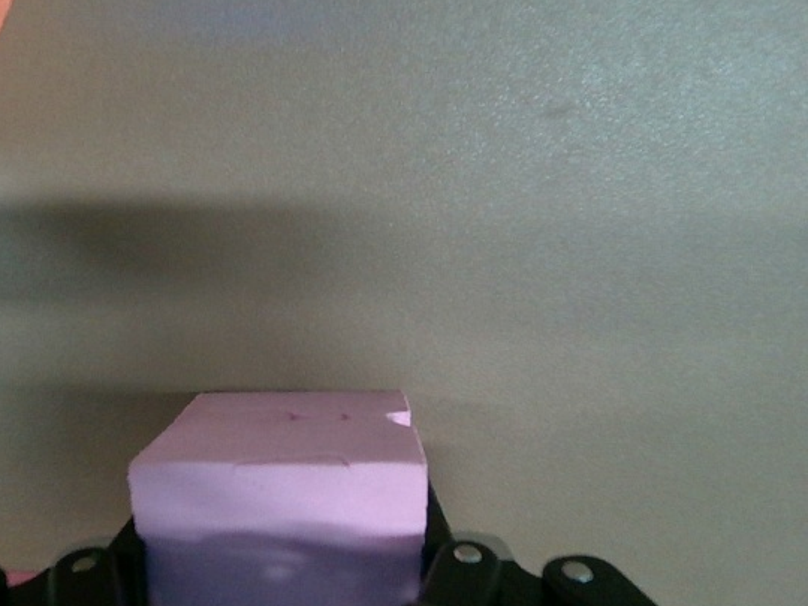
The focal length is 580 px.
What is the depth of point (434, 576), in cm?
10.4
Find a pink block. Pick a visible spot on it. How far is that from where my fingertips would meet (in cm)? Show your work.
Where the fingertips would meet: pixel (294, 494), depth: about 16.4 cm
Pink block: pixel (280, 502), depth: about 11.4 cm
Ahead = object depth - fingertip depth = 11.4 - 16.4 = -5.0 cm
Right of the fingertips: about 0.0 cm
Down from the fingertips: about -1.7 cm
Distance = sqrt(ahead^2 + right^2 + down^2) = sqrt((-5.0)^2 + 0.0^2 + (-1.7)^2) = 5.3 cm
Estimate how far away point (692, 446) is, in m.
0.172
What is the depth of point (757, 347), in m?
0.165
